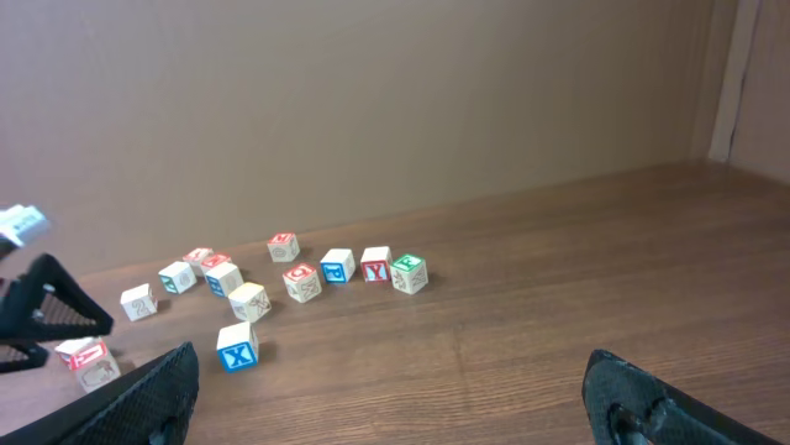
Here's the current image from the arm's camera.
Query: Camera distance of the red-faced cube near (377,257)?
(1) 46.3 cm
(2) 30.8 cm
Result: 1
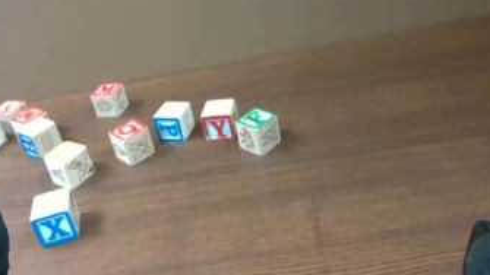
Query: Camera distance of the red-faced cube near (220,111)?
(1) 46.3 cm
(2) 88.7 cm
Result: 1
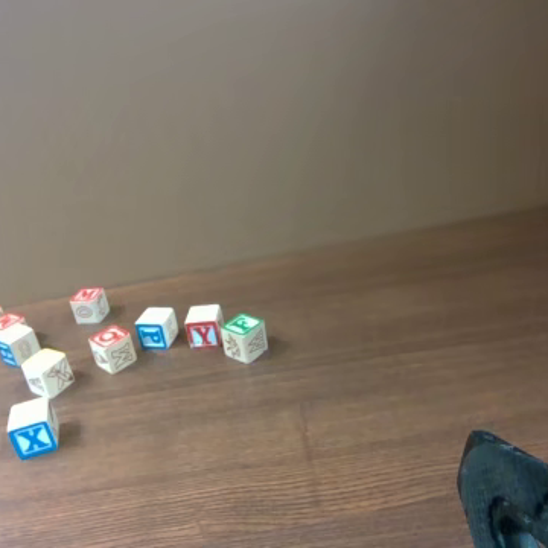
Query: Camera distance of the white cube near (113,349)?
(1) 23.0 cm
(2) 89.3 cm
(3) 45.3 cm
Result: 3
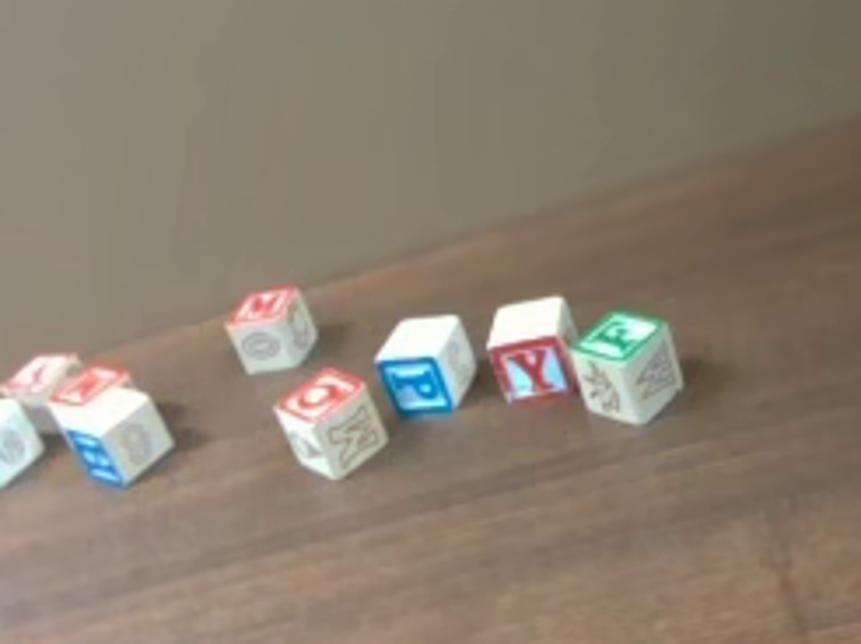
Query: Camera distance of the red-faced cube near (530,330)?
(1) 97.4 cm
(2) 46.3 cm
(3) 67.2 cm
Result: 2
